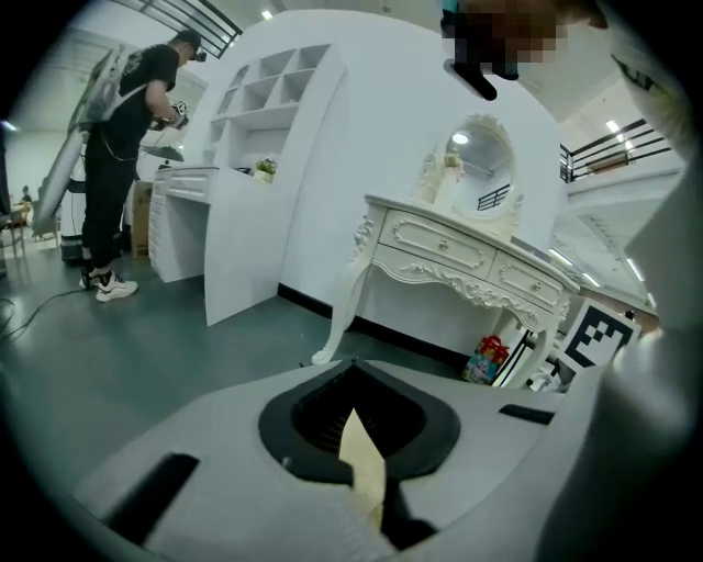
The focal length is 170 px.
camera to the spot at pixel (315, 303) distance pls
(in inches)
=> 45
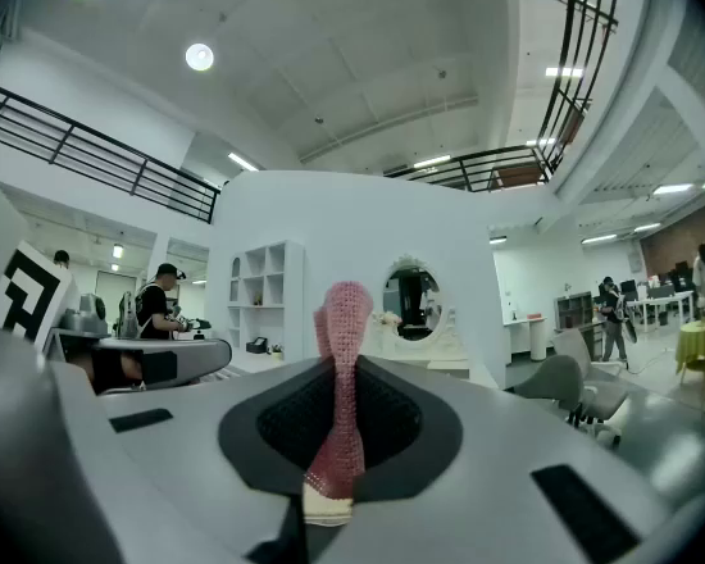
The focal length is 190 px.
camera to the spot at pixel (209, 291) distance pls
(in inches)
=> 102
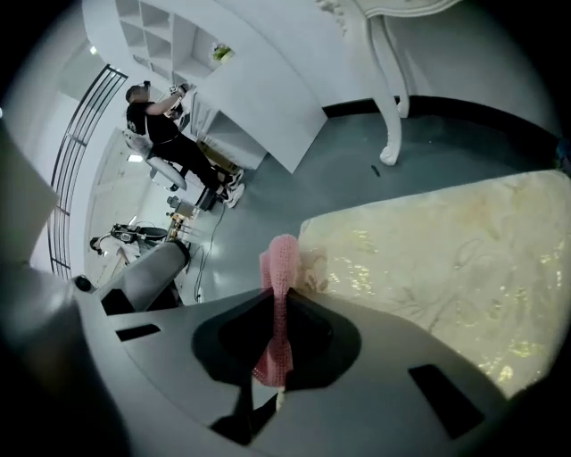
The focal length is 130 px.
camera to the spot at pixel (239, 152) distance pls
(in inches)
=> 47
